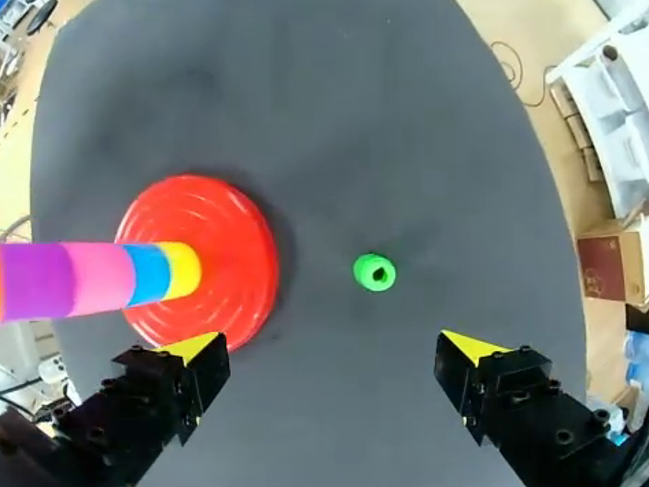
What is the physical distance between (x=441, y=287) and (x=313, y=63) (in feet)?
0.851

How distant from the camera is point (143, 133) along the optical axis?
0.267 meters

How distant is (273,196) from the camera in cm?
26.1

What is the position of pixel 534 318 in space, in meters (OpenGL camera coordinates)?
(0.225, -0.084, -0.247)

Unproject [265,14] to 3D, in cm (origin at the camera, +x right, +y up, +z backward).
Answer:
(-7.7, 27.5, -26.5)

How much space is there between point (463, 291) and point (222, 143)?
0.900 ft

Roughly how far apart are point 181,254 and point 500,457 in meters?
0.423

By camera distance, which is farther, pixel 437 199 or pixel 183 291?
pixel 437 199

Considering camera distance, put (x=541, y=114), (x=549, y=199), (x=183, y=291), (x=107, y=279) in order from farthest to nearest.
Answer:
(x=541, y=114) → (x=549, y=199) → (x=183, y=291) → (x=107, y=279)

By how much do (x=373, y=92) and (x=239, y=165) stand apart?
0.494 feet

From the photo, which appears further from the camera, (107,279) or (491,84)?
(491,84)

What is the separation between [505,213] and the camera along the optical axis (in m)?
0.252

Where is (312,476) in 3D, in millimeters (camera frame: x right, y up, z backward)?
(-19, -266, -251)

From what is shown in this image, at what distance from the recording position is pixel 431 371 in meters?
0.251

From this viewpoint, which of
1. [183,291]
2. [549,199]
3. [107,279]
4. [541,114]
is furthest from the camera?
[541,114]

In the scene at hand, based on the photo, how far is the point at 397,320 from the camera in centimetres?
25.4

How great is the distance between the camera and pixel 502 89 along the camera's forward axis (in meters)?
0.254

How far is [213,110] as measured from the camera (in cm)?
26.5

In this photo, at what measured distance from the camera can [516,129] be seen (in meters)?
0.253

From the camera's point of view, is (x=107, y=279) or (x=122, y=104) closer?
(x=107, y=279)

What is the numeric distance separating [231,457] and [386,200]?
331mm

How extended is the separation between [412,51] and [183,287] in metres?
0.325

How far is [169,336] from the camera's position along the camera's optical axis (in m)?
0.230
